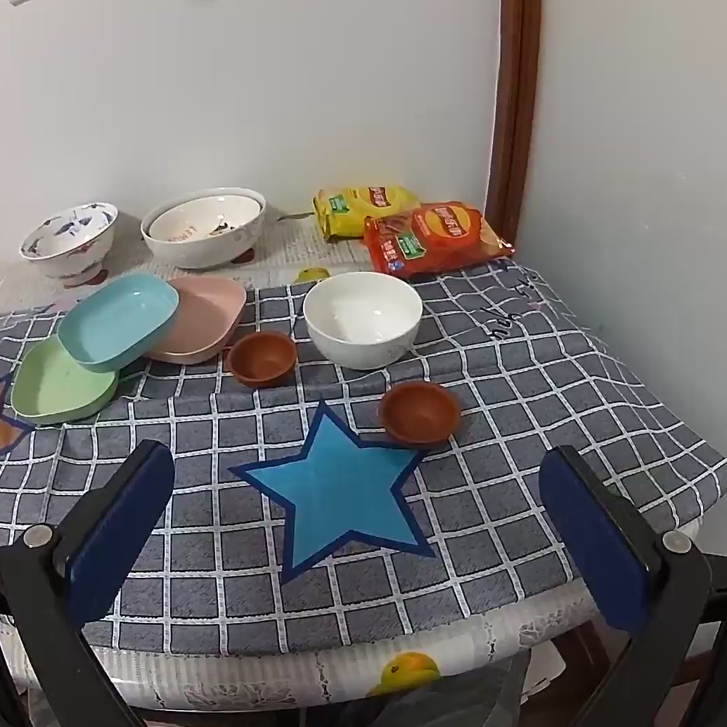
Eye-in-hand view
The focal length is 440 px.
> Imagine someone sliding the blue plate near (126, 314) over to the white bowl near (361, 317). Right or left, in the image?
right
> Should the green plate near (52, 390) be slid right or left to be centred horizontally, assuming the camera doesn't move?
right
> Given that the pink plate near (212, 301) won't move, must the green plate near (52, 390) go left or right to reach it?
right
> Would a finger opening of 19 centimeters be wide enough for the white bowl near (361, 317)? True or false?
True
